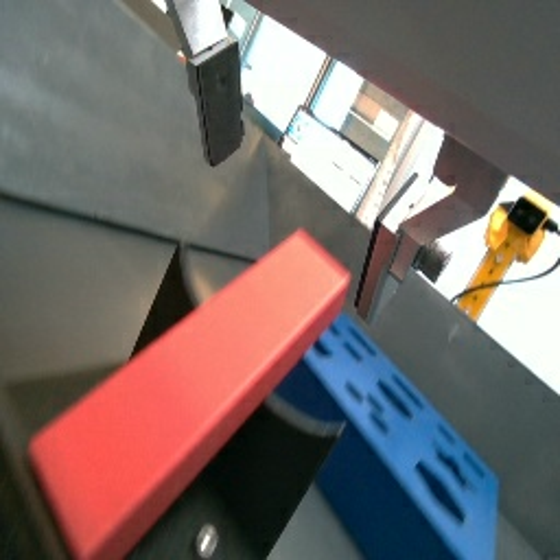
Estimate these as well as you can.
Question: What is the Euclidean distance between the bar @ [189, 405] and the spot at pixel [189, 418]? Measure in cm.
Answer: 0.4

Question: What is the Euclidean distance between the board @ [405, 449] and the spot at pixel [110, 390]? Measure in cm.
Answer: 22.6

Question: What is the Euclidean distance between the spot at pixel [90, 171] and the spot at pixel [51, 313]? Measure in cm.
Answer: 15.4

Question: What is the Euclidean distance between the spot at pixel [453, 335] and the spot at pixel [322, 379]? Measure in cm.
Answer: 35.9

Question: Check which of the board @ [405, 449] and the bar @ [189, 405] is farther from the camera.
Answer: board

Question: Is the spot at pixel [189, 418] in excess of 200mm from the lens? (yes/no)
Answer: No.

